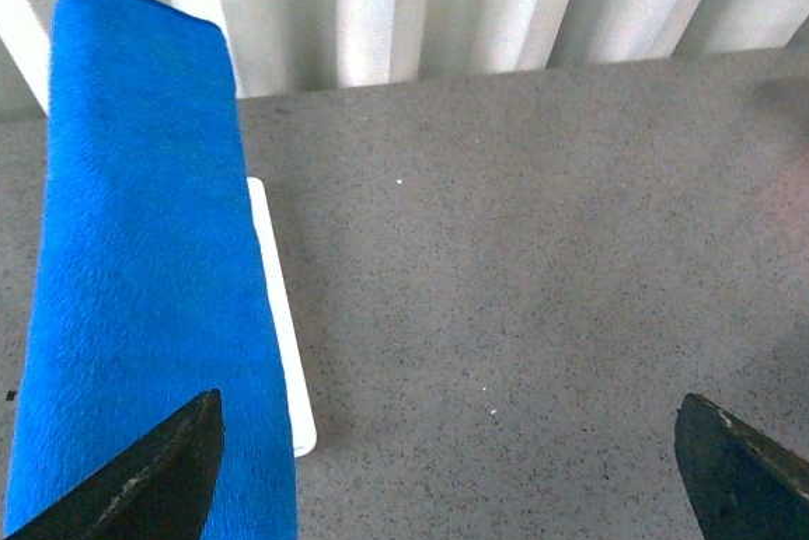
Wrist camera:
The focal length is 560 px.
Operator: For the blue towel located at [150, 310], what's the left/right correction for the gripper?
Robot: left 116 mm
Operator: After going 100 mm forward, am I still short of the blue towel? Write 1 for yes and 0 for no.
Robot: 1
